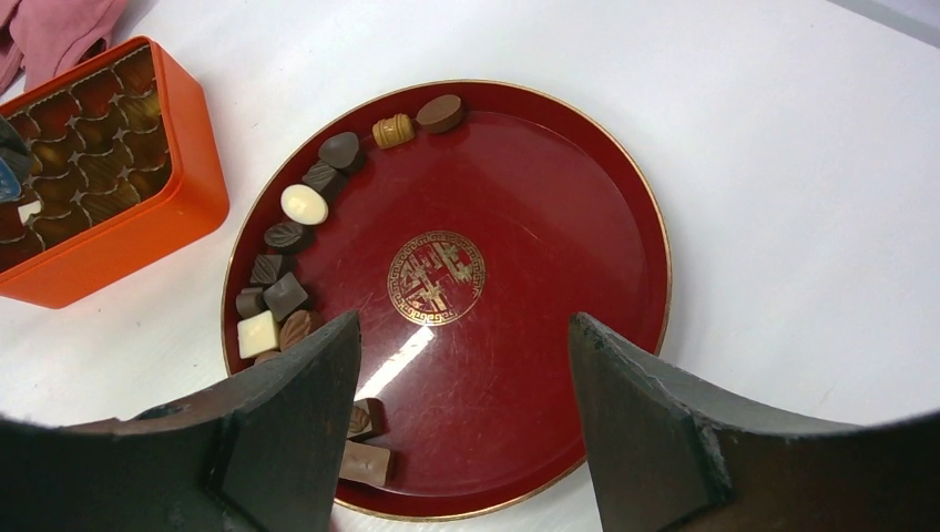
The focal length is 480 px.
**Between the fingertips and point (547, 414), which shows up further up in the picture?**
The fingertips.

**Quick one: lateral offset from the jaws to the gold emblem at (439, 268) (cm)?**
left: 1.8

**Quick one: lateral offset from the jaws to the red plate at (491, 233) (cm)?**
right: 1.8

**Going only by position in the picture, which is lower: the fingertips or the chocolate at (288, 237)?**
The fingertips.

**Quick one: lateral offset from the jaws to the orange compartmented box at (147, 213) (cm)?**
left: 23.2

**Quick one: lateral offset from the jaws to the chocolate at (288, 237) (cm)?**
left: 13.1

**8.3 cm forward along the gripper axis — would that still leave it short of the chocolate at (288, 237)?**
Yes.

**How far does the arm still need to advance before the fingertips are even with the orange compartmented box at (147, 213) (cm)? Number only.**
16.8

